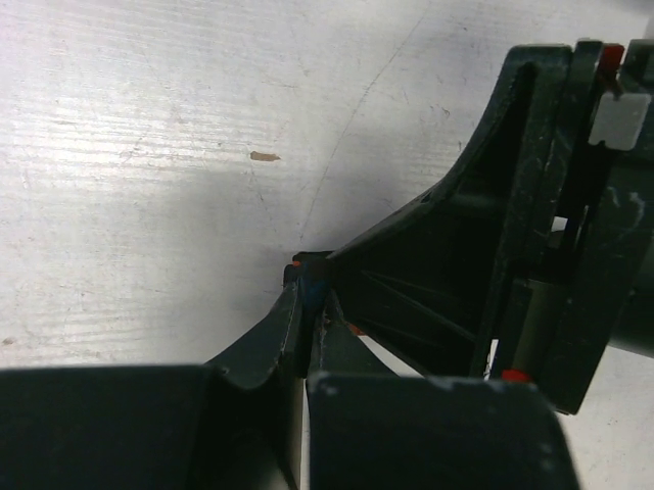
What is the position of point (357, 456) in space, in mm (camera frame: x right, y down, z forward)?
(2, 15, 29)

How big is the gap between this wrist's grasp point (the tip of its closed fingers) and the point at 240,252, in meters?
0.043

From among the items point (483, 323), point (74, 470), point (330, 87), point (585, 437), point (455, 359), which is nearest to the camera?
point (74, 470)

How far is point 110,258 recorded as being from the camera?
0.160 metres

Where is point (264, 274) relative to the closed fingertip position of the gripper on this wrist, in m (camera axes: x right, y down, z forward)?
(-0.022, -0.006, 0.029)

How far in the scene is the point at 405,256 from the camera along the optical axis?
13.3 cm

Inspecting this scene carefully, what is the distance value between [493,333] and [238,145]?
12.1cm

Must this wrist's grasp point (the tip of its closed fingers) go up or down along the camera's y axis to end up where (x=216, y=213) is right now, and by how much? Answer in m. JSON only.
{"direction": "up", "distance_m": 0.032}

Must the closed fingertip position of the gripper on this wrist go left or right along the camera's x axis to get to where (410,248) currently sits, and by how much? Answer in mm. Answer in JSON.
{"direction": "right", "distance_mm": 33}

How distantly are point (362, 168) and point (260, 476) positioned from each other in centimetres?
14.6

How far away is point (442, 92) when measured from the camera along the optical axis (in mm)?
191

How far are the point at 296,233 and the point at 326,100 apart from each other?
6.0 cm

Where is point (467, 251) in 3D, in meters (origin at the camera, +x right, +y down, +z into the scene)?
(0.042, 0.001, 0.119)

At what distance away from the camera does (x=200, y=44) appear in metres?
0.158

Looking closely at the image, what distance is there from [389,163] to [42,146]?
0.464 feet

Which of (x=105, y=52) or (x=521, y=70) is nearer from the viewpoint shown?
(x=521, y=70)

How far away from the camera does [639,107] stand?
6.5cm

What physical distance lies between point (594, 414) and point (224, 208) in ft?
0.844

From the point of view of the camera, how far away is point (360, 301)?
0.501 feet

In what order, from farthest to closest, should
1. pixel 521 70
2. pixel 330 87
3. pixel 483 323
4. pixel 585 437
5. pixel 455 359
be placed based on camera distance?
pixel 585 437
pixel 330 87
pixel 455 359
pixel 483 323
pixel 521 70

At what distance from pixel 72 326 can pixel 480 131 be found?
0.536ft

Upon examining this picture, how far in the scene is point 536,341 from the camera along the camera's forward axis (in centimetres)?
10.1

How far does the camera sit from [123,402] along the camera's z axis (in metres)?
0.031

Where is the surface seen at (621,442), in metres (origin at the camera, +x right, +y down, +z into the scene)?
(0.195, 0.127, 0.261)

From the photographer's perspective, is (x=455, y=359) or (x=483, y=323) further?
(x=455, y=359)

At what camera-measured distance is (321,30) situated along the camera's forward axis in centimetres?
17.1

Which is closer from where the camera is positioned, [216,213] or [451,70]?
[216,213]
